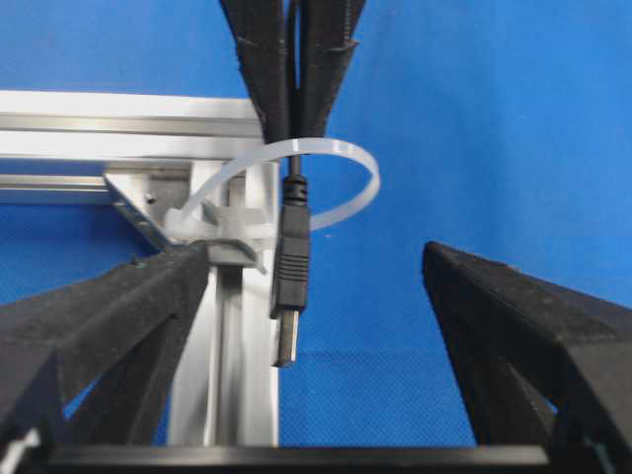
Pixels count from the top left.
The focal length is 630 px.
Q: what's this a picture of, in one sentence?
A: it's a close-up of black gripper parts around a silver metal frame, with a white curved strip and a slim dark piece, against a blue background.
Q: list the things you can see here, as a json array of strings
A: ["black gripper fingers", "silver metal bars", "metal corner bracket", "white curved strip", "slim dark piece with a tan tip", "blue surface"]
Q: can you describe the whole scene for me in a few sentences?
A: silver metal bars are joined into a frame over a blue surface, with a bracket at the corner. a white curved strip loops around near the joint, and a slim dark piece with a tan tip is in front of it. black gripper parts come in from the top and the lower sides of the view.
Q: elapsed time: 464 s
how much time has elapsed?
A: 464 s have elapsed.
Q: For my depth test, please say which of pixel (210, 377) and the corner bracket at (139, 202) is the farther object.
A: corner bracket at (139, 202)
Q: Tell me the distance from the viewpoint to pixel (414, 434). [mm] Number only.
A: 199
